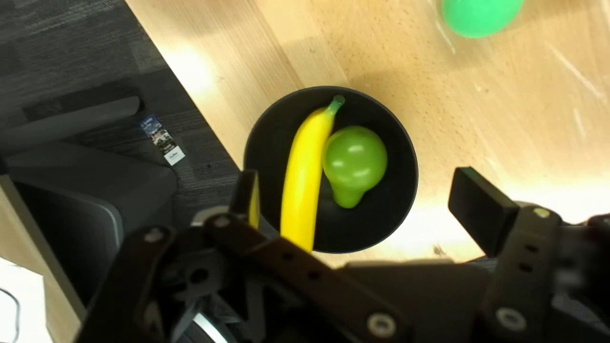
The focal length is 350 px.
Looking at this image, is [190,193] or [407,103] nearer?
[407,103]

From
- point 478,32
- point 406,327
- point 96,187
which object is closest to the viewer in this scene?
point 406,327

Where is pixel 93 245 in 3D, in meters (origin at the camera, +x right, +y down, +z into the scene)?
(-0.654, 0.220, 1.075)

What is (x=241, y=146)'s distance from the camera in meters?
0.43

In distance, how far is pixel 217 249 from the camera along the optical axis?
10.2 centimetres

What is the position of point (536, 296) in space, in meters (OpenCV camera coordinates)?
(0.048, 0.026, 0.073)

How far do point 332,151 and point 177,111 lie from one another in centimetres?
108.1

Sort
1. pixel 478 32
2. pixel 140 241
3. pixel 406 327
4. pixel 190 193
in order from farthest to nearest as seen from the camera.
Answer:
pixel 190 193, pixel 478 32, pixel 140 241, pixel 406 327

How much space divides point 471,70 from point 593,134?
0.12 meters

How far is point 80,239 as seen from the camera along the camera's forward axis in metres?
1.08

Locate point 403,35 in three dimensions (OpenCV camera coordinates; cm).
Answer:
(9.6, -13.6, 34.5)

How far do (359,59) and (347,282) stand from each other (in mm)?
323

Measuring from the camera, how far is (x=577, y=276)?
0.345ft

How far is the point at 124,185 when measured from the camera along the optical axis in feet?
3.87

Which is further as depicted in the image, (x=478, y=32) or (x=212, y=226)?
(x=478, y=32)

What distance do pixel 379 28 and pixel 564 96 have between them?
183mm

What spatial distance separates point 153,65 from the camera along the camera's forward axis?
1.26 m

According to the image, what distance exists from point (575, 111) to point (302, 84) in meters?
0.26

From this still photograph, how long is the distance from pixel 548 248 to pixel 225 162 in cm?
128.7

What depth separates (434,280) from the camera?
0.09 m

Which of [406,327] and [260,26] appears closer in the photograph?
[406,327]

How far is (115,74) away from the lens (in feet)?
4.30

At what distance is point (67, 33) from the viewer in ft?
4.31
